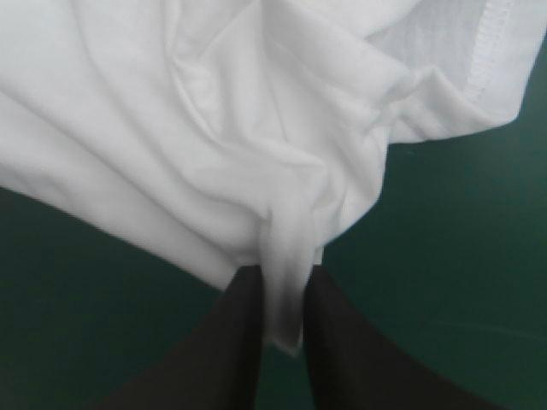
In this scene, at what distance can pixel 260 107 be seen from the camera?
0.124 meters

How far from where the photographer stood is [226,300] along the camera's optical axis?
9.7 cm

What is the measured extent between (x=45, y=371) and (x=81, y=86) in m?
0.160

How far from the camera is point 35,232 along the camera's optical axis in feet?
0.606

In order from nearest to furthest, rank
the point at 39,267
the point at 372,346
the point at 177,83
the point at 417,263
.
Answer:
1. the point at 372,346
2. the point at 177,83
3. the point at 417,263
4. the point at 39,267

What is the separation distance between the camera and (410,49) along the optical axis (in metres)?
0.126

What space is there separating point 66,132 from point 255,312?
8.5 cm

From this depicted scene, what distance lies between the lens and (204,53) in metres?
0.123

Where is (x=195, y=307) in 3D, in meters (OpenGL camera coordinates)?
(-0.034, -0.054, -0.187)

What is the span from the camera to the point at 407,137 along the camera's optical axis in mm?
140

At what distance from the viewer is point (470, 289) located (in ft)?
0.538

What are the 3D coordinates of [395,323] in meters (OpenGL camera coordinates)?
(0.050, -0.057, -0.175)

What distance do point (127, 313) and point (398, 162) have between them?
137mm

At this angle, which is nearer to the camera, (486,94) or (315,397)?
(315,397)

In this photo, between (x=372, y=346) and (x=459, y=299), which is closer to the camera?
(x=372, y=346)

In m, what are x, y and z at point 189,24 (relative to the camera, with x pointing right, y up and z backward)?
(-0.023, 0.045, -0.119)

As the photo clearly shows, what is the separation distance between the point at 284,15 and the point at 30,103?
84mm

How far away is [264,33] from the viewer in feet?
0.393

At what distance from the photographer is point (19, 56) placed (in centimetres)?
13.3

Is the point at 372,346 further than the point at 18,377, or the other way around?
the point at 18,377

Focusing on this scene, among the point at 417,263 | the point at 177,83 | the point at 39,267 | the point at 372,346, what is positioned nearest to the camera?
the point at 372,346

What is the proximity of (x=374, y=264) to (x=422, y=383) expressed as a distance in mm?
102

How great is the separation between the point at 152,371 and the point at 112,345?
0.495 feet
